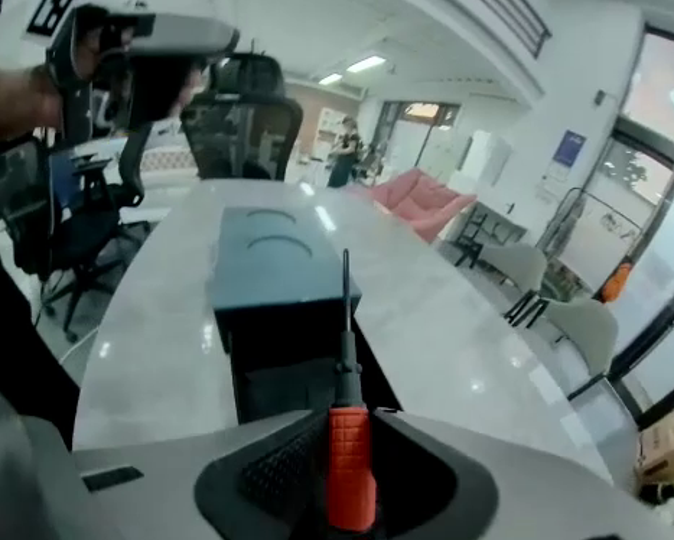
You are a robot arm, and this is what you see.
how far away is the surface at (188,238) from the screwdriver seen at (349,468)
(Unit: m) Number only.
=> 0.439
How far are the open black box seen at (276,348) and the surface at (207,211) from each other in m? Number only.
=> 0.412
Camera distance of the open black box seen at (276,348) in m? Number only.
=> 0.224
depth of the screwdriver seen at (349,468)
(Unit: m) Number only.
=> 0.069
